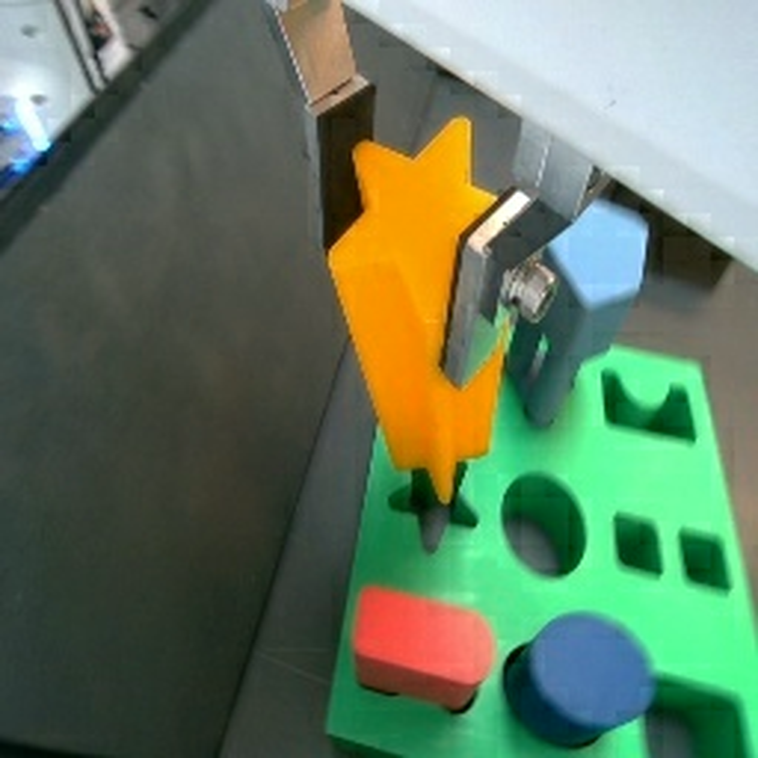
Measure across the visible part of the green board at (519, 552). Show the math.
Real size ≈ 23.2 cm
Edges: (356, 552), (738, 552)
Size in pixels = 738 - 356 = 382 px
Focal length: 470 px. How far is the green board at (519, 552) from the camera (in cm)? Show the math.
Distance = focal length * real size / size in pixels = 470 * 23.2 / 382 = 28.5 cm
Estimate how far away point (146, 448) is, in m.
0.268
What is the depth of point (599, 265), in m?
0.243
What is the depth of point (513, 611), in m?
0.264
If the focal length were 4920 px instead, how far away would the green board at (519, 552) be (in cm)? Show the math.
Distance = focal length * real size / size in pixels = 4920 * 23.2 / 382 = 298.8 cm
